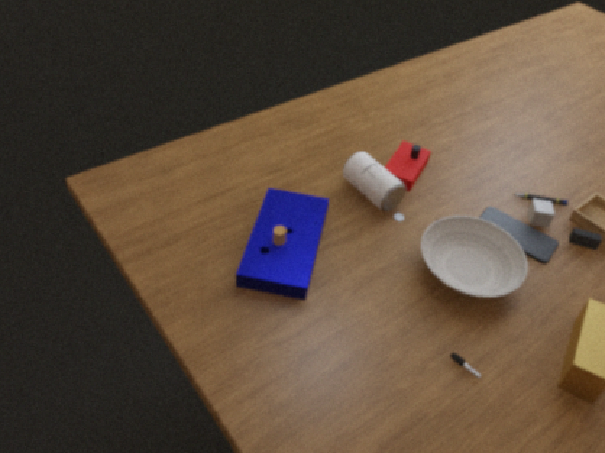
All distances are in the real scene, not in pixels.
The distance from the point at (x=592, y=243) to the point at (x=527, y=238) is 123 mm.
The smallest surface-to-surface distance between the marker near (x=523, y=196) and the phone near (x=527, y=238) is 66 mm.
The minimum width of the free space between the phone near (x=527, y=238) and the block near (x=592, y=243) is 25 mm.
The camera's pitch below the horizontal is 46 deg.
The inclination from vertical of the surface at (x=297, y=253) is 90 deg.
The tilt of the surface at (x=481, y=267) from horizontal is 0 deg.
